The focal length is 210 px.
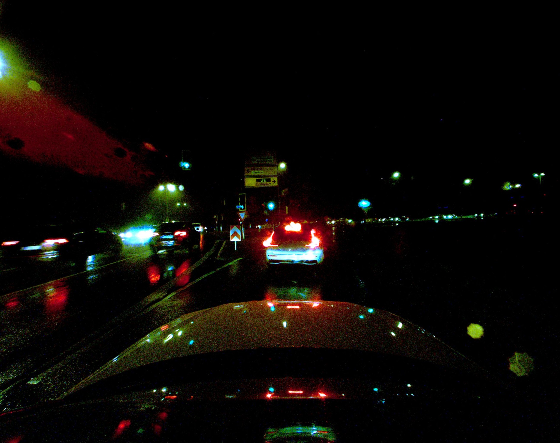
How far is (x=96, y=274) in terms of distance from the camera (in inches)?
249

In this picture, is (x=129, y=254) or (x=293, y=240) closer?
(x=293, y=240)

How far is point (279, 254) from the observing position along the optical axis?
610 cm

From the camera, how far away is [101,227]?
28.5 ft

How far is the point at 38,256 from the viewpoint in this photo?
22.5 ft

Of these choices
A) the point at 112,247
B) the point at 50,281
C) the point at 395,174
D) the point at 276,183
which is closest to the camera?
the point at 50,281

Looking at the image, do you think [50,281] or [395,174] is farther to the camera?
[395,174]

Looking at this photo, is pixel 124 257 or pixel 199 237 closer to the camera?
pixel 124 257

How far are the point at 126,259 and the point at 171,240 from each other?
190 centimetres

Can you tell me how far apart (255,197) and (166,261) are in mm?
53892

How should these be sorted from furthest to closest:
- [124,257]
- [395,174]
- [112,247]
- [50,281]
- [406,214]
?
[406,214] → [395,174] → [112,247] → [124,257] → [50,281]

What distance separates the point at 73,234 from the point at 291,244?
835 centimetres

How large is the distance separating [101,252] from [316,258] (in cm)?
888

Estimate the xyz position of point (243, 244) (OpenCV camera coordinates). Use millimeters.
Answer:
(-2406, 1425, 12375)

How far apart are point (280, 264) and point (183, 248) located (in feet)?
20.1

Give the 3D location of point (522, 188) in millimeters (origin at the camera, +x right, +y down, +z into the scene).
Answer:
(30190, -3999, 26535)

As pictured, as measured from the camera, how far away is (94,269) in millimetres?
7161

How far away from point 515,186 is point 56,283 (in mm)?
37232

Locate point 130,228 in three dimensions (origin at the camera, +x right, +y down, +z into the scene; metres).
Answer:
(-7.50, 0.39, 10.27)

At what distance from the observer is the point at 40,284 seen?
18.2 ft

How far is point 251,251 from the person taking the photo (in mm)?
10130

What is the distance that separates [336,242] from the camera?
13.4 metres

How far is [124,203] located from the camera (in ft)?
123
